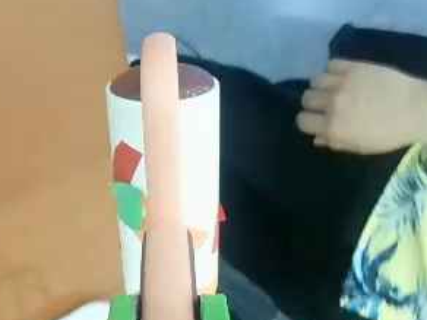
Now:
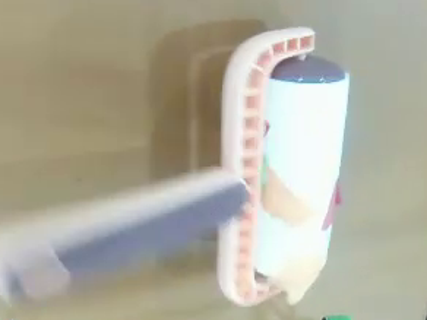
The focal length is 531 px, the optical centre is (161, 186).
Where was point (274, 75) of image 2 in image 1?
moved
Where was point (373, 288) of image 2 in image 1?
[78, 227]
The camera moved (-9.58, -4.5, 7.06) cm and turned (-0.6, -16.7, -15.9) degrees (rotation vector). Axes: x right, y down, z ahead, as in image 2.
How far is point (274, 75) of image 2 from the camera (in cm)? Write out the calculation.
Same point in image 1: it moved, so can't triangulate
Estimated depth ≈ 20.9 cm
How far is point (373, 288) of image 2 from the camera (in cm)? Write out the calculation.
Same point in image 1: (78, 227)
Lens distortion: too large to triangulate
Estimated depth ≈ 33.8 cm
